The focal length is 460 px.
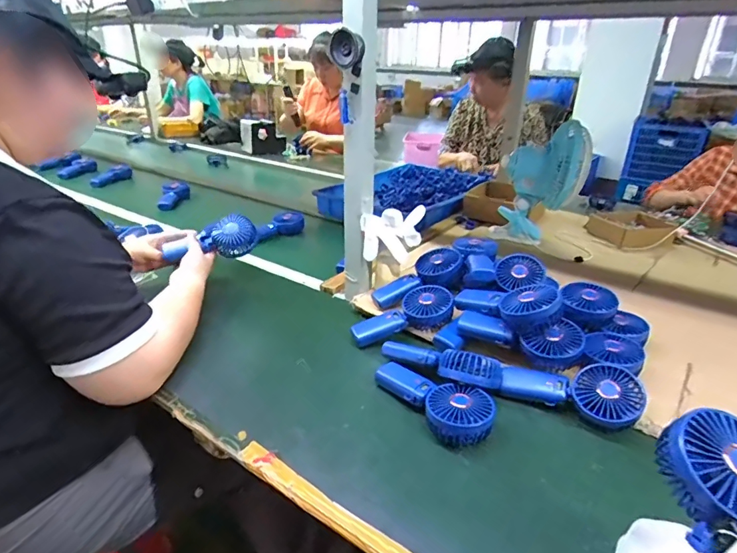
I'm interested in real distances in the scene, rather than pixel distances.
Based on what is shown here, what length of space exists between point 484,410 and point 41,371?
0.567m

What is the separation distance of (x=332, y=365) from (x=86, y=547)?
1.434 feet

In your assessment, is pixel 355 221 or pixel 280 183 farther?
pixel 280 183

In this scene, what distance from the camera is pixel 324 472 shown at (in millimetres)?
545

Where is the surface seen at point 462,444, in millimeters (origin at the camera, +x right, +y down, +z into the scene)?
(121, 218, 595)

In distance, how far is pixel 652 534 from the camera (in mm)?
332

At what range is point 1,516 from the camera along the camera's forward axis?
62.0 cm

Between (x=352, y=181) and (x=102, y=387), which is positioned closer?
(x=102, y=387)

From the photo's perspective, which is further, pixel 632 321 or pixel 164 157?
pixel 164 157

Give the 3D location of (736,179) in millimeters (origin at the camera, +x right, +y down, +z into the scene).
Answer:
(1229, -323, 1532)

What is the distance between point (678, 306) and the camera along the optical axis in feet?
2.956

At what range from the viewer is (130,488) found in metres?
0.708

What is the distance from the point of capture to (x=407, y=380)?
2.177 ft

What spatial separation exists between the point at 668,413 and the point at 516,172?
68.3cm

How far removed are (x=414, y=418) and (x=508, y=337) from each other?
0.195 meters

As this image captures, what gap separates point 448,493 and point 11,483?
583mm

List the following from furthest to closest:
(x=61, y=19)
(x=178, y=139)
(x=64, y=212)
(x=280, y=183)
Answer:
(x=178, y=139) > (x=280, y=183) > (x=61, y=19) > (x=64, y=212)

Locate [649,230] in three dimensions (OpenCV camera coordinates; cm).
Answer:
(73.5, -12.1, 119.9)

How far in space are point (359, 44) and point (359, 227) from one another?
1.000ft

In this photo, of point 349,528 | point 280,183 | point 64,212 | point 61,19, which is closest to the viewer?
point 349,528

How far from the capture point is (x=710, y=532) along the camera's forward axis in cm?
31.9

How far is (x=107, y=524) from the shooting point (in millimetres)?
686

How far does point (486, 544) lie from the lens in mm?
484
